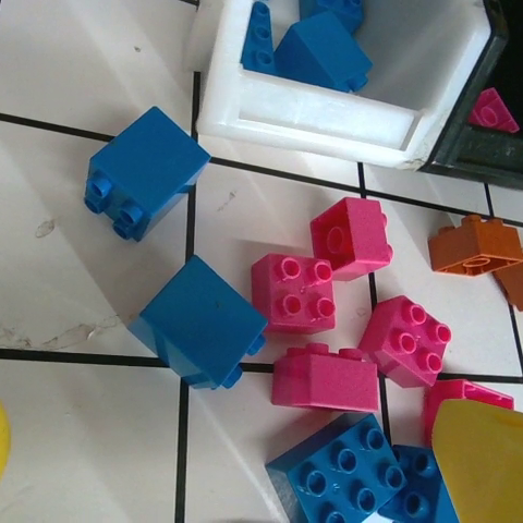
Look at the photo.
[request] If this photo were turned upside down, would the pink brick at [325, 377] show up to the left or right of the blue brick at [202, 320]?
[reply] left
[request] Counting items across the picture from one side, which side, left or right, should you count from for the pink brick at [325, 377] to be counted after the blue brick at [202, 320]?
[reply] left
